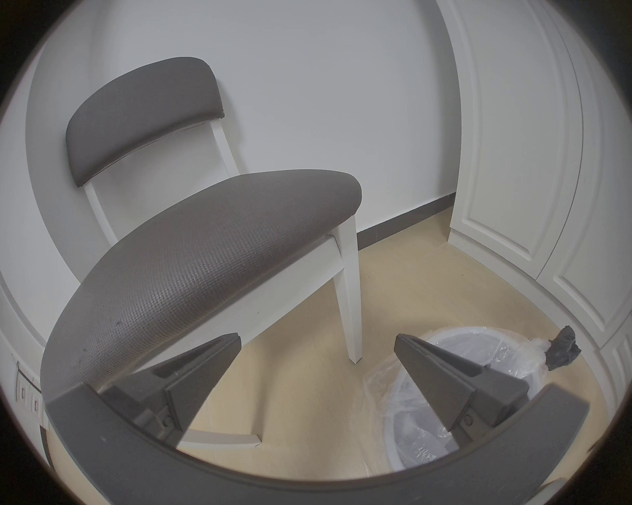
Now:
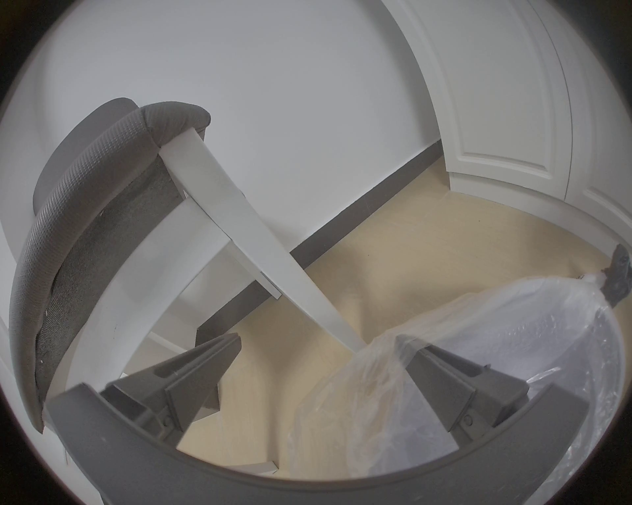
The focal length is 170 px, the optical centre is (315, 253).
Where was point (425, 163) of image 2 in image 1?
[434, 210]
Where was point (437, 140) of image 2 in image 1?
[451, 193]
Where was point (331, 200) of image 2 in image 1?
hidden
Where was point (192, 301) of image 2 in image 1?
hidden
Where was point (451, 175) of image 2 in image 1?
[452, 230]
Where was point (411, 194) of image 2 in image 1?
[415, 234]
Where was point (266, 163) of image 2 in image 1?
hidden
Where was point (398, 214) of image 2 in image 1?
[400, 249]
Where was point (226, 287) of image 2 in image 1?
hidden
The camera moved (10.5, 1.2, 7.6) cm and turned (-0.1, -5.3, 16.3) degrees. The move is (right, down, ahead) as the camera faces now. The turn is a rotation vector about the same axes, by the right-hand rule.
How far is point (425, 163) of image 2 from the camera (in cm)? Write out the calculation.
Same point in image 1: (434, 210)
Lens distortion: too large to triangulate
Estimated depth ~ 69.4 cm
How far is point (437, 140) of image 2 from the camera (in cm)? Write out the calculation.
Same point in image 1: (451, 193)
Lens distortion: too large to triangulate
Estimated depth ~ 67.7 cm
